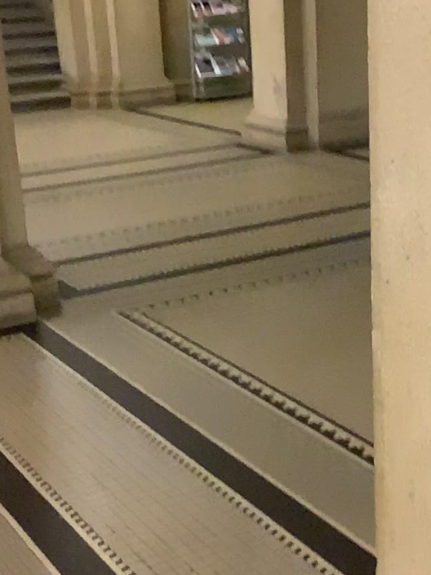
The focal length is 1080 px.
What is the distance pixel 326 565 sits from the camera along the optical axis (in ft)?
9.34

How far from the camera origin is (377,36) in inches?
45.6

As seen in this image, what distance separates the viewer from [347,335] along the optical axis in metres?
4.38

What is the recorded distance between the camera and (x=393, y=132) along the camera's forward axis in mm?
1174

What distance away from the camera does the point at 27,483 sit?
3.41 meters

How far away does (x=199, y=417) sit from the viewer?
380 centimetres

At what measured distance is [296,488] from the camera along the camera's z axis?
3249 mm
